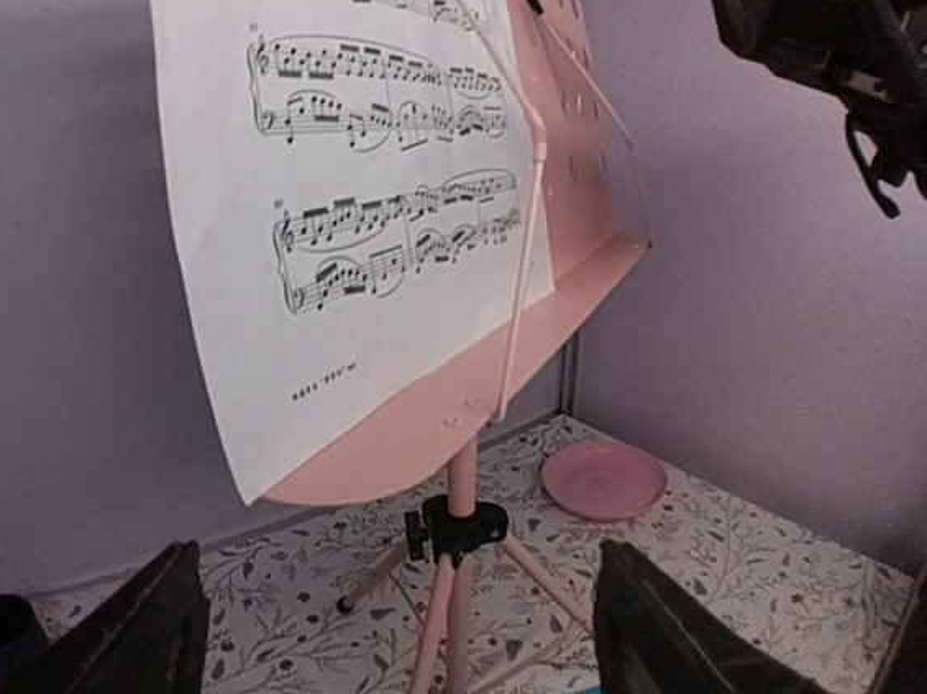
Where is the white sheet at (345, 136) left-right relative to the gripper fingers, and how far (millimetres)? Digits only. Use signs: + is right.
-16
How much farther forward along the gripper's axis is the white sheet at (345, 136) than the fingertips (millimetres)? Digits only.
100
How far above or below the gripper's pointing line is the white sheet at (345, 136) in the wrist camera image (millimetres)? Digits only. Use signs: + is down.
-60
